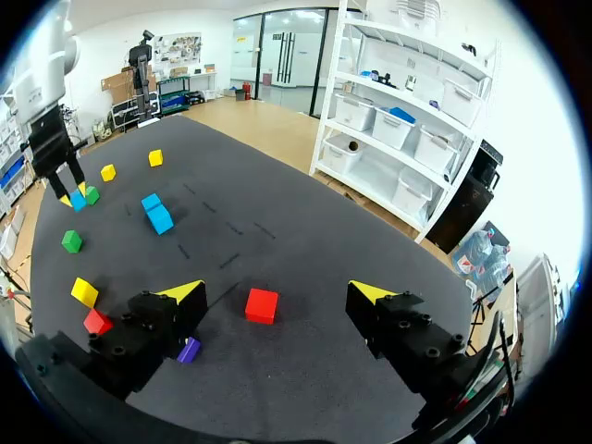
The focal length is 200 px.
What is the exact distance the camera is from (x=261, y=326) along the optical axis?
19.8 centimetres

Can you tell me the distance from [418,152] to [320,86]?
2.373 meters

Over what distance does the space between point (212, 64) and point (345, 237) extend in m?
4.077

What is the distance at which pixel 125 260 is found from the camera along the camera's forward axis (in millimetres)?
221

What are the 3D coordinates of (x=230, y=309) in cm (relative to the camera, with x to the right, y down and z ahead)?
(-6.3, 11.1, 20.7)

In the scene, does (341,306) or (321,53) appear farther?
(321,53)

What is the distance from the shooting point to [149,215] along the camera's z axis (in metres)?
0.253

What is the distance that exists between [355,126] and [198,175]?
47.84 inches

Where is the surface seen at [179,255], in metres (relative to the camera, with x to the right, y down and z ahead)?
(-0.148, 0.057, 0.247)

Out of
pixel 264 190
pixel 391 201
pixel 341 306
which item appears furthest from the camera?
pixel 391 201

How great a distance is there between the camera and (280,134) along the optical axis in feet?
7.501

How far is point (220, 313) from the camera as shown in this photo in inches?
7.95

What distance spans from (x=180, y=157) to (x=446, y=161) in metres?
1.384

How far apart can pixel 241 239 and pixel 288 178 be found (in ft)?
0.584

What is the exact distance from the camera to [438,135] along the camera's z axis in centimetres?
102.7

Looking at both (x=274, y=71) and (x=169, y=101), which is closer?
(x=169, y=101)

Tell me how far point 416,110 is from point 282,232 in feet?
5.231

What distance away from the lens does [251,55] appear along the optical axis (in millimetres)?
2792

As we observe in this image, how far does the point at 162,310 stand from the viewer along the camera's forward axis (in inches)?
2.41

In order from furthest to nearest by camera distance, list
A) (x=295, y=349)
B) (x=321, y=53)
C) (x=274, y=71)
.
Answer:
1. (x=274, y=71)
2. (x=321, y=53)
3. (x=295, y=349)

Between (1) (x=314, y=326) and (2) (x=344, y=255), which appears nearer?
(1) (x=314, y=326)

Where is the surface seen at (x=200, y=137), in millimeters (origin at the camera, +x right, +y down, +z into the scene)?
(-254, -239, 525)

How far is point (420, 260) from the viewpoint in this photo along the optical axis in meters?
0.284
